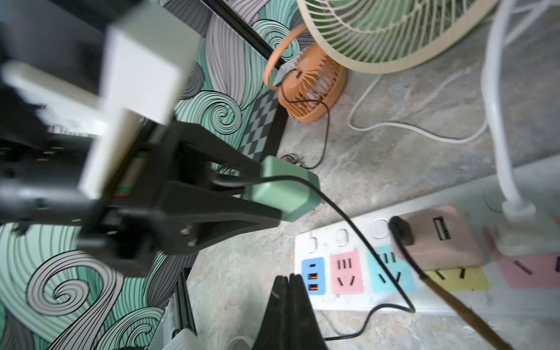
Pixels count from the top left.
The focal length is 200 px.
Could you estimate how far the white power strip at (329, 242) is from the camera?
The camera is 22.7 cm from the white power strip at (329, 242).
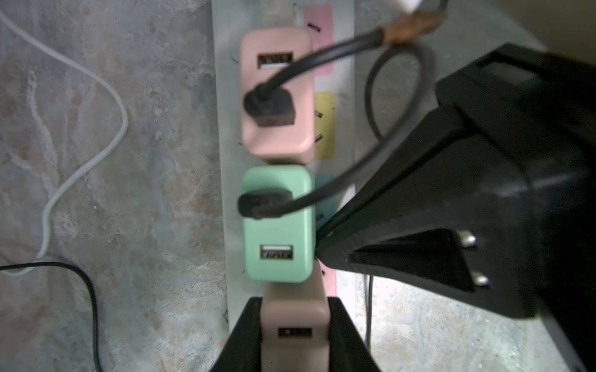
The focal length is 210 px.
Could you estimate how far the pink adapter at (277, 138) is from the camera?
The camera is 7.5 cm from the pink adapter at (277, 138).
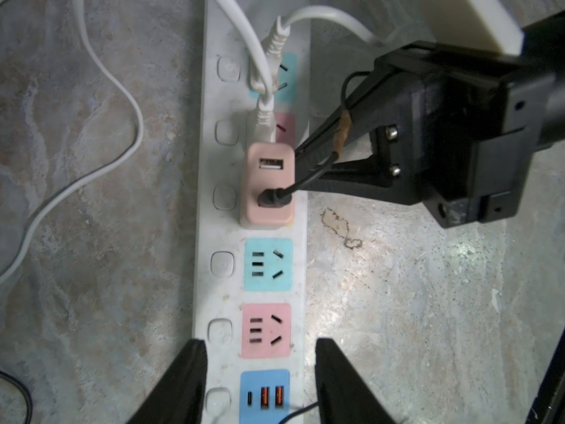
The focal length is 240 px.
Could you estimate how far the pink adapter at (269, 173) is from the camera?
The camera is 11.9 cm from the pink adapter at (269, 173).
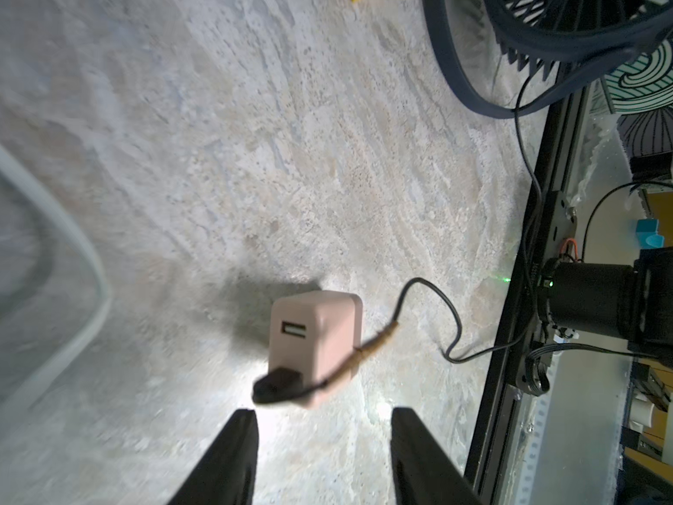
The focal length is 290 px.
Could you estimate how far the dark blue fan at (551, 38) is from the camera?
The camera is 17.8 cm from the dark blue fan at (551, 38).
